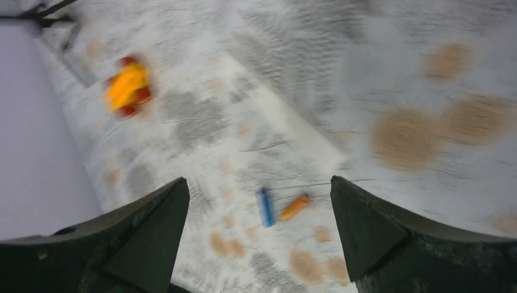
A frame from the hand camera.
Horizontal alignment with the orange toy car requires moving which way, left or right? Tell me briefly.
Confirmed: left.
How far laterally do the gripper fingers have to travel to be aligned with the blue battery near (264, 201)? Tell me briefly.
0.5 cm to the right, roughly.
I want to know the distance between the gripper fingertips and the orange battery near (300, 204). Tell me briefly.
Looks like 11.5 cm.
How far is the orange toy car from me, looking through this camera? Tell me briefly.
I'd say 36.2 cm.
